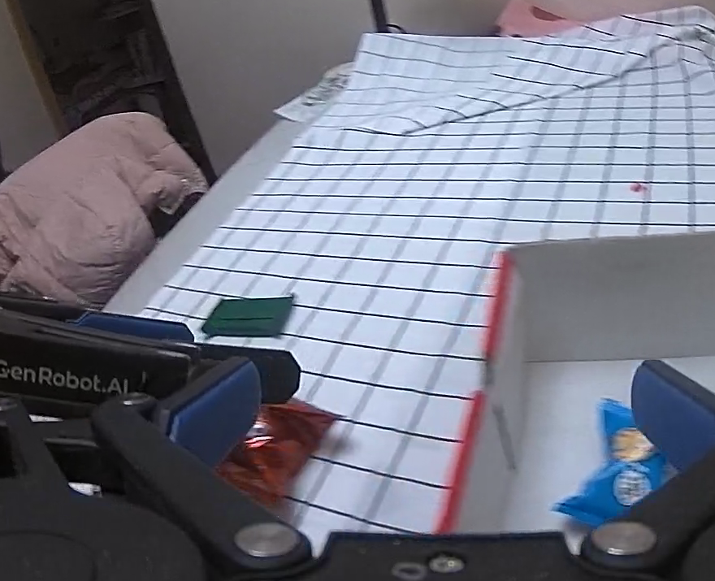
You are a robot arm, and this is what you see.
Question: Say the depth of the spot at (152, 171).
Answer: Maybe 126.0 cm.

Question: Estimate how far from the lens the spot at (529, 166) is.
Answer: Estimated at 67.0 cm.

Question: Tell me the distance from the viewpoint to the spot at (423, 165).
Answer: About 74.5 cm.

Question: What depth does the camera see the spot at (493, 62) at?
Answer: Roughly 91.9 cm from the viewpoint.

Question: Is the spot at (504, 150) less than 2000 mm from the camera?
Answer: yep

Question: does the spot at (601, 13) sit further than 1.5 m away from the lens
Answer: nope

